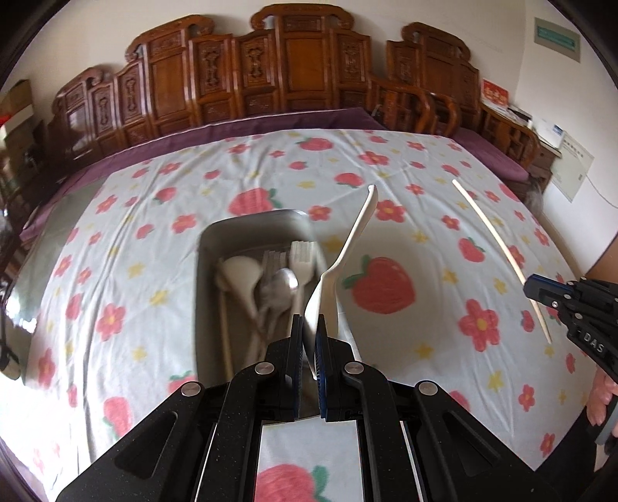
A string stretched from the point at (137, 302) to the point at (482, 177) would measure 0.729 metres.
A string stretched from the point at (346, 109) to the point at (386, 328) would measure 1.145 metres.
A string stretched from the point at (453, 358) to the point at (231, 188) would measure 0.404 metres.
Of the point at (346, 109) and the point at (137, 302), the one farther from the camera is the point at (346, 109).
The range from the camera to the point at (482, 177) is 0.447 metres.
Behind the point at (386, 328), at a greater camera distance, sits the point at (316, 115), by 0.711 metres.
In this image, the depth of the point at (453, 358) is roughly 0.201 metres.
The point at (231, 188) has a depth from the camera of 0.379 metres.
